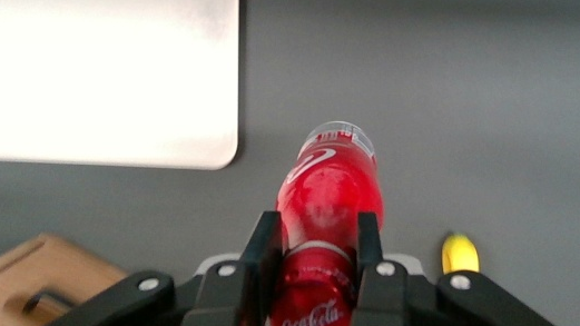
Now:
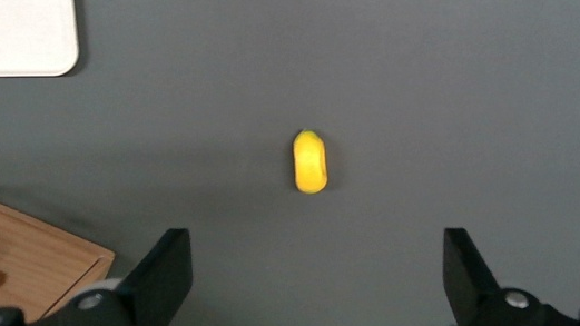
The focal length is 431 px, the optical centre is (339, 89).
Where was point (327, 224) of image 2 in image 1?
hidden
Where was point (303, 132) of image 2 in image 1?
[454, 235]
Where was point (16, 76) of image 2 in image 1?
[177, 163]
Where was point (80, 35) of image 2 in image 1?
[241, 127]
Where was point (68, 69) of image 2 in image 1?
[227, 160]
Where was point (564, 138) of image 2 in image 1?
out of view
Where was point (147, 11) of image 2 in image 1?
[308, 107]
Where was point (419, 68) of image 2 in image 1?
[576, 174]
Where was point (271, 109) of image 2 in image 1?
[422, 208]
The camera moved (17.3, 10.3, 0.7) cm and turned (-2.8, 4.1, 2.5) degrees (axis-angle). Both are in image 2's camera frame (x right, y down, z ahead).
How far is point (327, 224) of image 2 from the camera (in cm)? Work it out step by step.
In image 1: hidden, so can't triangulate
Estimated depth ≈ 62.7 cm
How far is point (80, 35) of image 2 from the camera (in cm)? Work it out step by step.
In image 1: (241, 127)
Lens distortion: small
Without the rotation = (241, 127) rotated by (2.8, -4.1, -2.5) degrees = (210, 111)
Shift in x = 210 - 80 = 130 px
Pixels from centre = 210 - 339 = -129 px
Depth = (focal length * move right - pixels from centre * move ahead) / shift = (431 * 17.3 - (-129) * 0.7) / 130 = (7456.3 - (-90.3)) / 130 = 7546.6 / 130 = 58.1 cm
